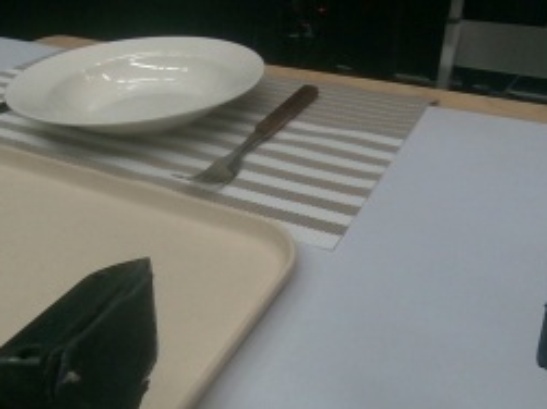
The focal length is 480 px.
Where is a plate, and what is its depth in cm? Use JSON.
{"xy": [125, 85], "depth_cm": 45.3}
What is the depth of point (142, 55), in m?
0.468
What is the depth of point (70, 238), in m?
0.280
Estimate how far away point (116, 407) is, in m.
0.076
